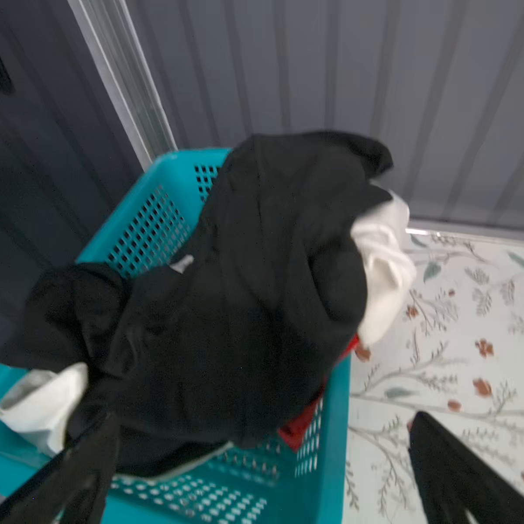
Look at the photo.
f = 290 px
What is the separation between the fingertips and the teal basket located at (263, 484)?
(A) 9.5 cm
(B) 4.6 cm
(C) 19.6 cm
(D) 40.7 cm
Answer: C
